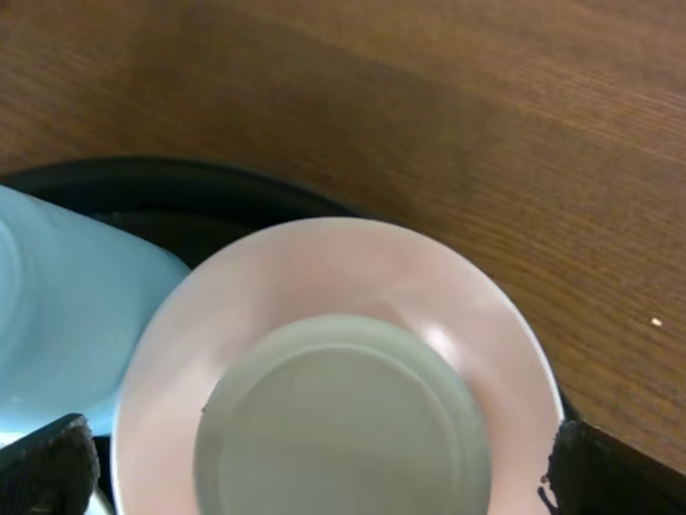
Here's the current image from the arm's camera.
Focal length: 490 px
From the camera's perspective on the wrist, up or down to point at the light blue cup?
Up.

